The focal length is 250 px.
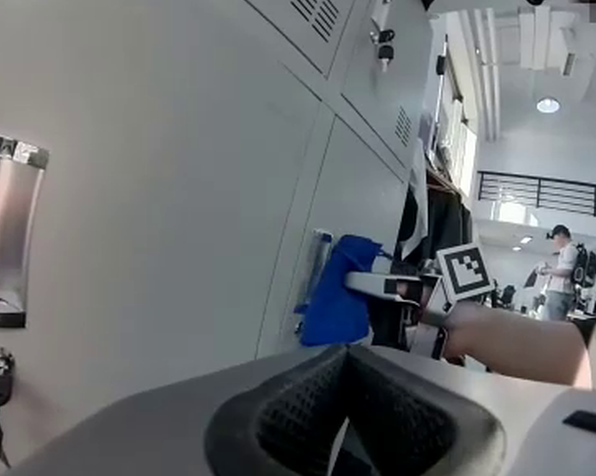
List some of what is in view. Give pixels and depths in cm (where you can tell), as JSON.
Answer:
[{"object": "cloth", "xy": [338, 292], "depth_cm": 32.6}, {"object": "person", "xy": [559, 263]}]

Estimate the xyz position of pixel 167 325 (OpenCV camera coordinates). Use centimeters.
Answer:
(-10.6, 7.0, 18.8)

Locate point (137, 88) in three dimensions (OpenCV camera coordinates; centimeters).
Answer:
(-11.1, -9.7, 14.1)

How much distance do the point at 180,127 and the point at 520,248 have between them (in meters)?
5.081

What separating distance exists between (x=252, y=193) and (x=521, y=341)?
364mm

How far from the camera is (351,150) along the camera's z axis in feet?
1.070

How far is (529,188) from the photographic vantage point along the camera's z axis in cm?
317.9

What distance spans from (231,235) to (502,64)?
5.366 meters

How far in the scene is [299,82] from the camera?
237 millimetres

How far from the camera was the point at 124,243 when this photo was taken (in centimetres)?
15.8

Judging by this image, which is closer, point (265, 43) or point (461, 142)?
point (265, 43)

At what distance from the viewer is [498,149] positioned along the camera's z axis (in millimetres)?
3500

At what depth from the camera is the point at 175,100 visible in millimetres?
161

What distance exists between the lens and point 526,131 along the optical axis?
310.9 centimetres

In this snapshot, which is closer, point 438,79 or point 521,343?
point 521,343

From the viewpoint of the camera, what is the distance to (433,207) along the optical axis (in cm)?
109.4

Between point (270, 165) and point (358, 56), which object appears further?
point (358, 56)

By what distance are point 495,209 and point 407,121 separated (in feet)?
15.187
